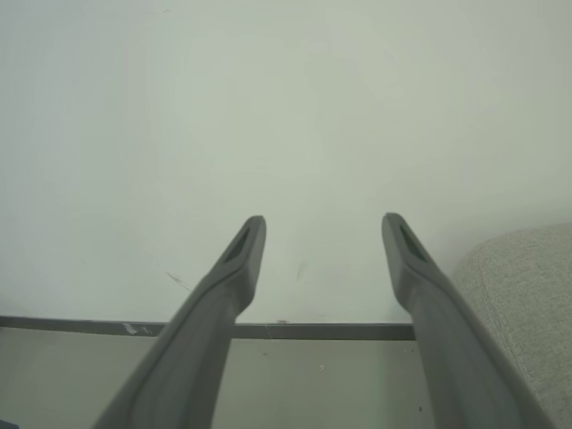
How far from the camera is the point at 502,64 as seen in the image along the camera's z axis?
0.278m

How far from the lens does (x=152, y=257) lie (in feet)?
1.860

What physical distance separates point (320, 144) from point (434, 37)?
0.540 ft

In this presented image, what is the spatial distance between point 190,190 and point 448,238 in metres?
0.388

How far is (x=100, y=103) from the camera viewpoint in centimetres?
41.0

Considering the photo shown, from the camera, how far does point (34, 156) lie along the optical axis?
491 mm

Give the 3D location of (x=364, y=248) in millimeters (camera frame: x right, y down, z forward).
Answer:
(122, 53, 451)

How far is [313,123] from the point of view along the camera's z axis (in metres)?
0.358

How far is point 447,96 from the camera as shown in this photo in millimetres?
306

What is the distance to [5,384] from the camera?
692 mm

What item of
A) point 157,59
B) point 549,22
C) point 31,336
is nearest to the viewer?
point 549,22

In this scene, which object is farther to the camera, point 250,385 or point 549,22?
point 250,385

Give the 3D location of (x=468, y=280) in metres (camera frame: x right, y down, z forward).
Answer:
(0.174, 0.063, 0.269)

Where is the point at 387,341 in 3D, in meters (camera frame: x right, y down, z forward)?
(0.198, 0.247, 0.560)

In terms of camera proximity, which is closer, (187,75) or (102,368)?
(187,75)

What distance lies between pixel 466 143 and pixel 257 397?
53.0 centimetres

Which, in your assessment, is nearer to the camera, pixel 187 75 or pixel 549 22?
pixel 549 22

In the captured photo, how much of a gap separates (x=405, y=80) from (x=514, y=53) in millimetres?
106

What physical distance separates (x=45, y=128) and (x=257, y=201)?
33.5cm

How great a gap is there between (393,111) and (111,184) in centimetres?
43.7

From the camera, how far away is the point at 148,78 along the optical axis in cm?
37.5

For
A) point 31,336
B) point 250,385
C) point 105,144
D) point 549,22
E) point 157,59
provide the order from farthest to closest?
point 31,336, point 250,385, point 105,144, point 157,59, point 549,22

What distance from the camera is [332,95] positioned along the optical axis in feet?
1.100
